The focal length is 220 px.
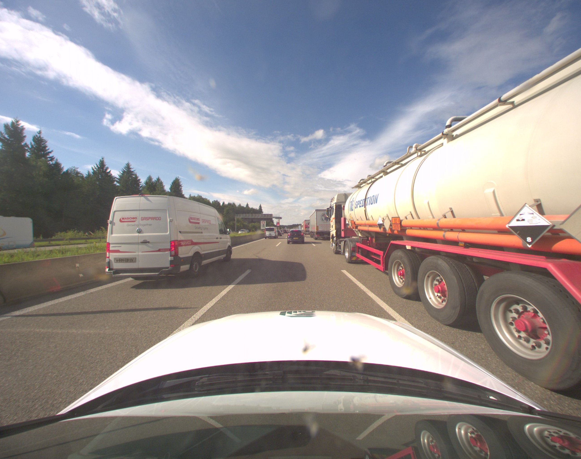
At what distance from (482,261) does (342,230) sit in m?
7.87

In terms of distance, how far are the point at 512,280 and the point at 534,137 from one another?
1.46 m

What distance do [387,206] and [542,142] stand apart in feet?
11.9

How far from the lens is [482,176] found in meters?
2.79

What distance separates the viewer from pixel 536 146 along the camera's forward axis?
7.20 feet

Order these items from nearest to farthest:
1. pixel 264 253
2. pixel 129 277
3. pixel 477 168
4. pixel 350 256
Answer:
pixel 477 168 → pixel 129 277 → pixel 350 256 → pixel 264 253

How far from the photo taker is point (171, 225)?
5873 millimetres

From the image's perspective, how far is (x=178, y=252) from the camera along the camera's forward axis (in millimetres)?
6083

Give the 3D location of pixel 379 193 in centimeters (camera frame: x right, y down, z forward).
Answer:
(247, -101, 634)

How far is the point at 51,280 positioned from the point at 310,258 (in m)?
9.24

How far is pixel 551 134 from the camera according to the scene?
81.8 inches

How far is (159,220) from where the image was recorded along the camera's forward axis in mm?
5541

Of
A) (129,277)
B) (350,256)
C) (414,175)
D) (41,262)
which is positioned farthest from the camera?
(350,256)

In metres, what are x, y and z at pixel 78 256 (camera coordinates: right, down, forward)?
(-6.72, 0.87, 6.76)

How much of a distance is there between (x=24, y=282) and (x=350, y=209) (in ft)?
33.8

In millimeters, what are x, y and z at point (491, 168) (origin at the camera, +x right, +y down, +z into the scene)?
(2410, -717, 2658)

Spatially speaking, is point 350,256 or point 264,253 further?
point 264,253

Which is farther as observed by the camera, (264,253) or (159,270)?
(264,253)

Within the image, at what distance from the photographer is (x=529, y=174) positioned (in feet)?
7.35

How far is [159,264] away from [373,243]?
7.14 metres

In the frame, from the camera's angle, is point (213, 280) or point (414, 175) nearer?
point (414, 175)

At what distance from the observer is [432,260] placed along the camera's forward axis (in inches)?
142

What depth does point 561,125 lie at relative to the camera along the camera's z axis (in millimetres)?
2001
